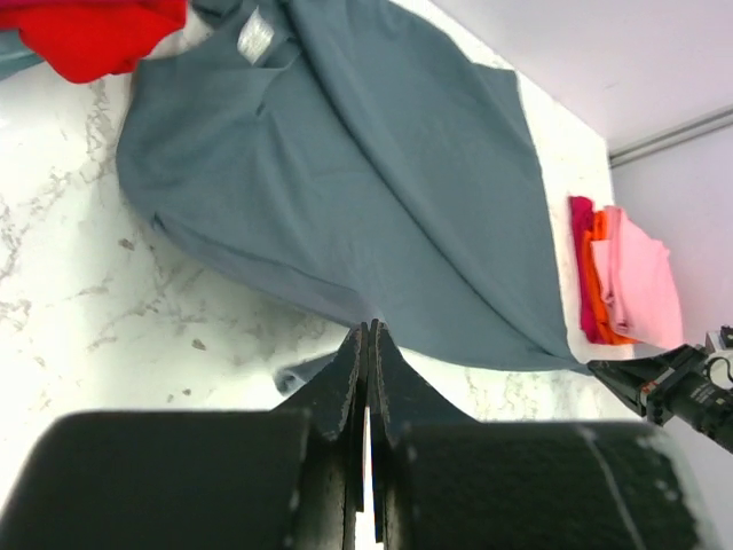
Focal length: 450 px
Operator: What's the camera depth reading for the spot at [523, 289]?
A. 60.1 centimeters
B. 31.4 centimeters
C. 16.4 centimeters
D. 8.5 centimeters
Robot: A
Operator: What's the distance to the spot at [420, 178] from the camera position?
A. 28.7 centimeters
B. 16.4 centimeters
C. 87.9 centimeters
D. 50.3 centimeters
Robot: D
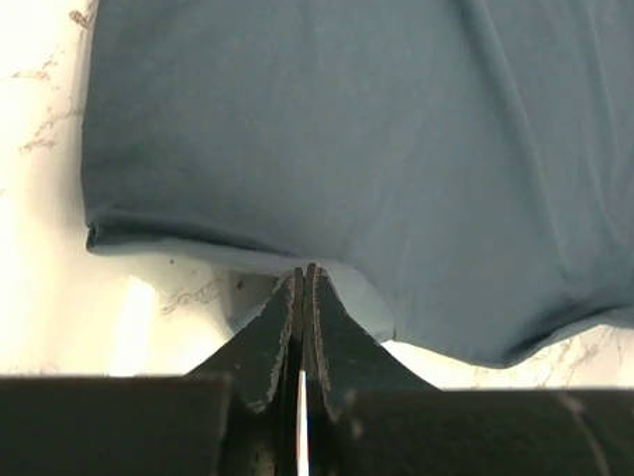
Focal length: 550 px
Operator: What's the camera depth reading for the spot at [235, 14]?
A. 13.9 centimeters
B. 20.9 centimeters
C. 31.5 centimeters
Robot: C
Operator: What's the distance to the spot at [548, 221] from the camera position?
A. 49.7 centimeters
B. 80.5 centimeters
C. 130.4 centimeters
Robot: A
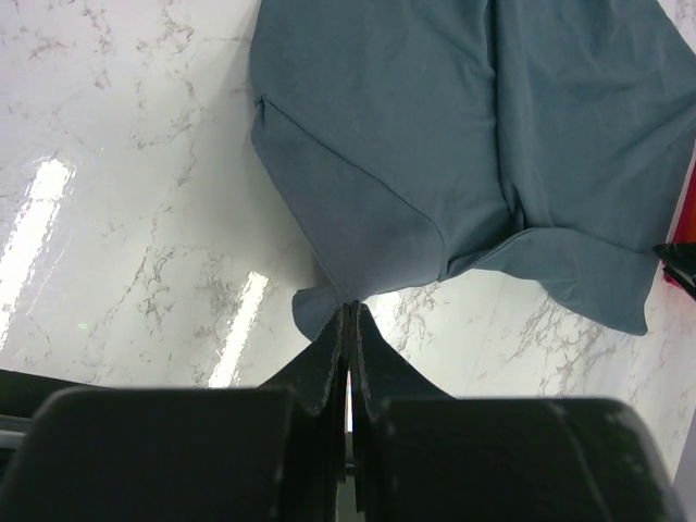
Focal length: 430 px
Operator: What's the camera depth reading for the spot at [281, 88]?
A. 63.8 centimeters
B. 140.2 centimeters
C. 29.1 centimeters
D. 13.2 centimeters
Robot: C
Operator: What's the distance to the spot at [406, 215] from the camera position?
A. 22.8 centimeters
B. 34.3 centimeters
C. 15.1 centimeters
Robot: B
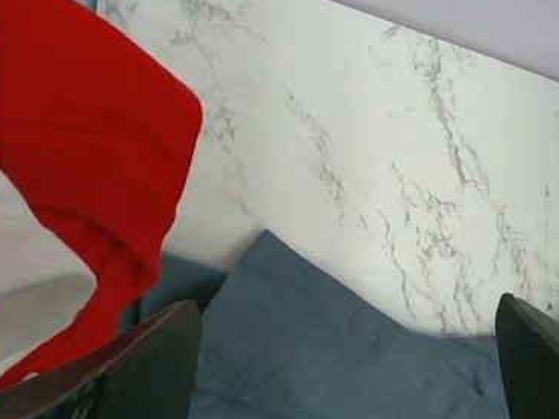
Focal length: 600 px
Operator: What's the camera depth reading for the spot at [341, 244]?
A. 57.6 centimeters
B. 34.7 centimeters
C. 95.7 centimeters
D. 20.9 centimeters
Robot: B
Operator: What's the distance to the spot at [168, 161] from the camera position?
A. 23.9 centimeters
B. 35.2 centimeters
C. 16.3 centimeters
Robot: A
